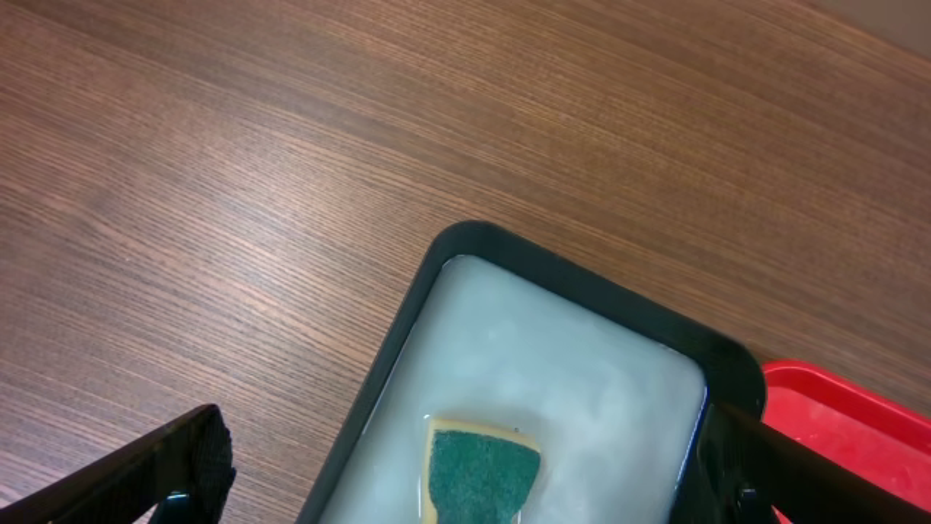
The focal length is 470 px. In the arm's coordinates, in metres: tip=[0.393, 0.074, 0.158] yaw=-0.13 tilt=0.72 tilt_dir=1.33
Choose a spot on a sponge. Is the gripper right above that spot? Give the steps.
Sponge: at (483, 459)
Where the gripper would land: (431, 403)
Error right in the image ≈ 0.024 m
Error up in the image ≈ -0.024 m
Image right, in the arm's axes = (cos(yaw), sin(yaw)) = (cos(-0.13), sin(-0.13)) = (0.992, -0.130)
Image up, in the arm's axes = (-sin(yaw), cos(yaw)) = (0.130, 0.992)
Move = error right × image right + error up × image up = 0.024 × (0.992, -0.130) + (-0.024) × (0.130, 0.992) = (0.021, -0.027) m
Target = tip + move = (0.393, 0.074) + (0.021, -0.027) = (0.414, 0.047) m
Distance to move = √(0.021² + (-0.027)²) = 0.034 m
Lined up (within 0.02 m)? 0.034 ≥ 0.02, so no
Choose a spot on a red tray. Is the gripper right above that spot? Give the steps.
Red tray: at (858, 428)
Where the gripper would land: (431, 403)
Error right in the image ≈ 0.254 m
Error up in the image ≈ -0.013 m
Image right, in the arm's axes = (cos(yaw), sin(yaw)) = (cos(-0.13), sin(-0.13)) = (0.992, -0.130)
Image up, in the arm's axes = (-sin(yaw), cos(yaw)) = (0.130, 0.992)
Move = error right × image right + error up × image up = 0.254 × (0.992, -0.130) + (-0.013) × (0.130, 0.992) = (0.250, -0.046) m
Target = tip + move = (0.393, 0.074) + (0.250, -0.046) = (0.643, 0.028) m
Distance to move = √(0.250² + (-0.046)²) = 0.254 m
Lined up (within 0.02 m)? 0.254 ≥ 0.02, so no
